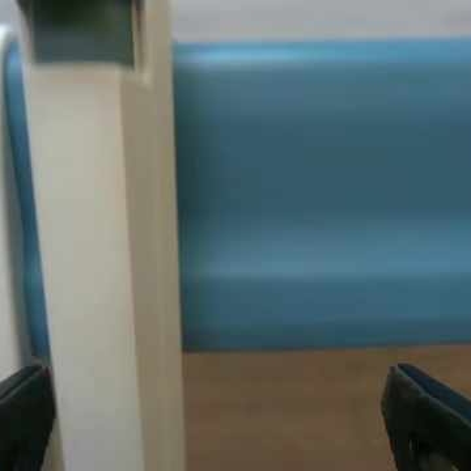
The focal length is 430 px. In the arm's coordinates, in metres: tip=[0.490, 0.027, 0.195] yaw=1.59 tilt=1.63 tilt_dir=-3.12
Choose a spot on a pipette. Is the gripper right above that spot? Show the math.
Pipette: pixel (109, 249)
Going straight down, the gripper lands at: (218, 369)
Gap right in the picture ≈ -0.019 m
Gap up in the picture ≈ -0.009 m, ignoring height (the point only appears above the landing spot because of the viewpoint)
Picture right, in the arm's axes = (cos(yaw), sin(yaw)) = (cos(1.59), sin(1.59)) = (-0.019, 1.000)
Picture up, in the arm's axes = (-sin(yaw), cos(yaw)) = (-1.000, -0.019)
Move = gap right · picture right + gap up · picture up = -0.019 · (-0.019, 1.000) + (-0.009) · (-1.000, -0.019) = (0.009, -0.019) m
Goal = tip + move = (0.490, 0.027) + (0.009, -0.019) = (0.499, 0.008) m
Length of the move = √(0.009² + (-0.019)²) = 0.021 m
Lined up (within 0.02 m)? 0.021 ≥ 0.02, so no
